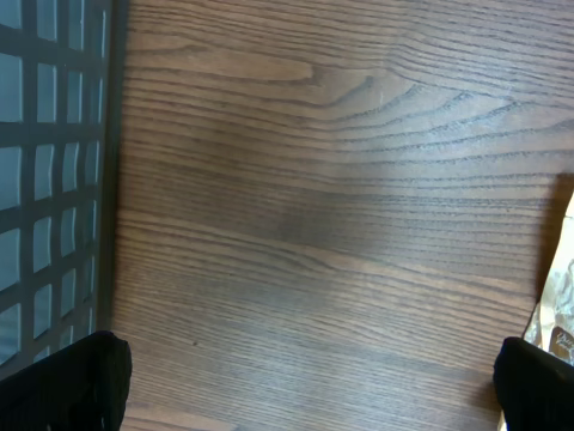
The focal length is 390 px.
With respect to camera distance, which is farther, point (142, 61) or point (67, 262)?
point (142, 61)

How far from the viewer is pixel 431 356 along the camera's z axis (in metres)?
0.285

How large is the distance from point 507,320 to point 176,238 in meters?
0.251

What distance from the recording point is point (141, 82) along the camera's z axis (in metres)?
0.277

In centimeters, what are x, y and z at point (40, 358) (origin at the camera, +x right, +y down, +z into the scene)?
(-13.0, 7.5, 20.9)

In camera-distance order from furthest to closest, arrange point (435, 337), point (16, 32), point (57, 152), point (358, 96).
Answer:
point (435, 337)
point (358, 96)
point (57, 152)
point (16, 32)

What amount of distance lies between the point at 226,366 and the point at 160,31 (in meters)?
0.252

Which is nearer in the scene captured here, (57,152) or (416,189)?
(57,152)

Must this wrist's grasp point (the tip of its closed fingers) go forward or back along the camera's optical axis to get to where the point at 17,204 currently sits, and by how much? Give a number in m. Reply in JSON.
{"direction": "forward", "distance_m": 0.082}

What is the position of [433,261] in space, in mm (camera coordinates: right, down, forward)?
(105, 33, 271)

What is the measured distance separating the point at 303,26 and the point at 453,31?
0.318 ft

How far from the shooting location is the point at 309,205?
276 millimetres

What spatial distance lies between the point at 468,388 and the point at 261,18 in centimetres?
30.5

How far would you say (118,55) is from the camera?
0.871 feet

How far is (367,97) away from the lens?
0.257 m

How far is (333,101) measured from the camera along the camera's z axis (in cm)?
26.1

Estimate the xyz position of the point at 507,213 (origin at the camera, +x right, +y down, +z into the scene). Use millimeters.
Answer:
(151, -1, 258)

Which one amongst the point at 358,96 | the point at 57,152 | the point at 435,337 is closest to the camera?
the point at 57,152

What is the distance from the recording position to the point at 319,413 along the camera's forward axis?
30.8cm

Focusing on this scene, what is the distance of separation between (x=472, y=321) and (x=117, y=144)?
287 mm

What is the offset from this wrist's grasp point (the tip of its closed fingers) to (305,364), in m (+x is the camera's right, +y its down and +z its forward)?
(0.011, 0.082, 0.206)

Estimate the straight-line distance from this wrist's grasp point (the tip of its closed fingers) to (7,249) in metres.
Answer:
0.150

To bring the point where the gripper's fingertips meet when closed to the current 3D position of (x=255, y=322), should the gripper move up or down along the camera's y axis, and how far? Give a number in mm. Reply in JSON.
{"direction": "down", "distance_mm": 48}

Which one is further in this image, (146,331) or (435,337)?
(146,331)

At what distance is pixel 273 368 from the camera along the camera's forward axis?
1.003 feet

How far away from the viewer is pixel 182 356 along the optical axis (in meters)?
0.315

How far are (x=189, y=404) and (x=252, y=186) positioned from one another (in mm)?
190
